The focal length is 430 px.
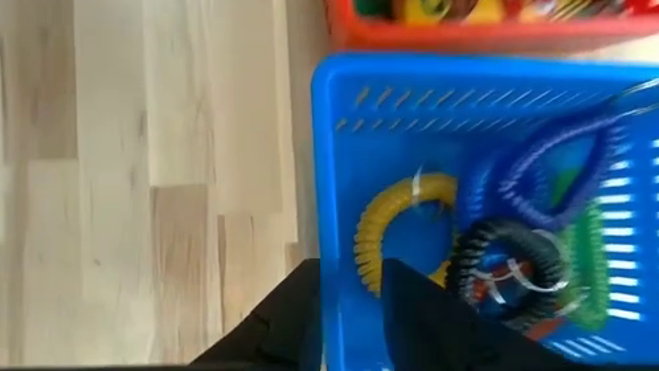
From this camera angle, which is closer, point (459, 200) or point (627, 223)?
point (459, 200)

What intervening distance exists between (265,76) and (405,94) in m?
0.20

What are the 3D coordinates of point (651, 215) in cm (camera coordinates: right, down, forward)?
(13.2, 1.2, 17.7)

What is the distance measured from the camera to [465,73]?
12.4 cm

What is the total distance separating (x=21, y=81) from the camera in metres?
0.27

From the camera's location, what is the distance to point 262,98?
31.5 centimetres

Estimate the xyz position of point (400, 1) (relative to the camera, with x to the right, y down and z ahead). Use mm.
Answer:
(24, -63, 151)

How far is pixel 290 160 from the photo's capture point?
316mm

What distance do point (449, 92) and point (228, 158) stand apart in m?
0.20

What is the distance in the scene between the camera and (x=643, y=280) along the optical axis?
0.18 m

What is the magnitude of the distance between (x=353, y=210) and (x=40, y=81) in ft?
0.78

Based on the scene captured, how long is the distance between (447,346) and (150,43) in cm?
29.9

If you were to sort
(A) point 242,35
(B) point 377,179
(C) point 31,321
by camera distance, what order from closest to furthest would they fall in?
1. (B) point 377,179
2. (C) point 31,321
3. (A) point 242,35

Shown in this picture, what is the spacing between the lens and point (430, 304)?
0.08m

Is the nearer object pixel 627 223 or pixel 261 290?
pixel 627 223

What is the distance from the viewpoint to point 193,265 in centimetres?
29.2

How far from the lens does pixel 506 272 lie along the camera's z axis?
16.3 cm

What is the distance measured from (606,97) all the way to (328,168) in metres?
0.11

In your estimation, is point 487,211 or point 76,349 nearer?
point 487,211

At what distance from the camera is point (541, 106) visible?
155 mm

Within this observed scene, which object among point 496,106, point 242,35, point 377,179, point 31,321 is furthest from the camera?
point 242,35

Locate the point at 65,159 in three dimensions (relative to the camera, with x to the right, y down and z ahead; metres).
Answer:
(-0.173, -0.017, 0.277)
